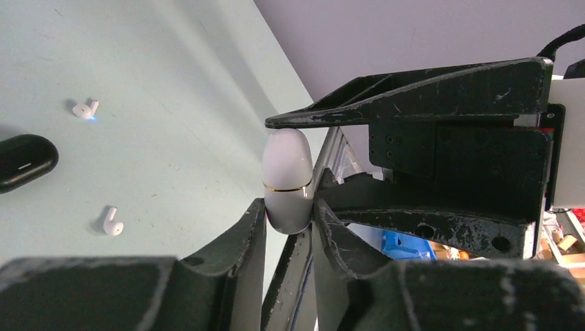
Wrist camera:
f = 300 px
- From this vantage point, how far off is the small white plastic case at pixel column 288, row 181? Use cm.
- approx. 12.5 centimeters
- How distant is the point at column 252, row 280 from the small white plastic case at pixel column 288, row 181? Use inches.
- approx. 1.9 inches
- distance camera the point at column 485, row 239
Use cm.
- approx. 13.9 centimeters
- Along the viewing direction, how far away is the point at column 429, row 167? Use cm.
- approx. 16.9 centimeters
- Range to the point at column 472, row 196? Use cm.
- approx. 15.2 centimeters
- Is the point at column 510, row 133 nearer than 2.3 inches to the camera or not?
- no
